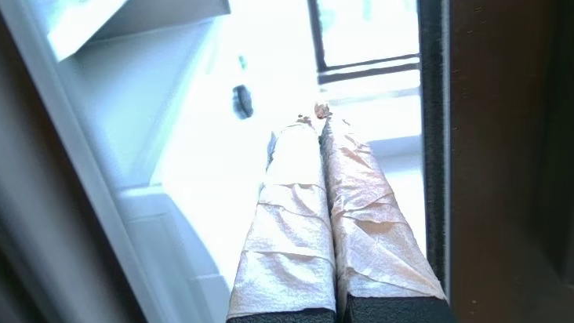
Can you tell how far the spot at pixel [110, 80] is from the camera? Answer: approx. 82.5 centimetres
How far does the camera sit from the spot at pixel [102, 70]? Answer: approx. 87.6 centimetres
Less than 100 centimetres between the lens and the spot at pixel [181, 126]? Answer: yes
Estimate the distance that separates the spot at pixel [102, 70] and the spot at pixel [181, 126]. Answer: approx. 31.6 centimetres
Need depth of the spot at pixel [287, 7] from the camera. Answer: approx. 182.1 centimetres
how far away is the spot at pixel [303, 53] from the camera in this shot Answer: approx. 193.2 centimetres
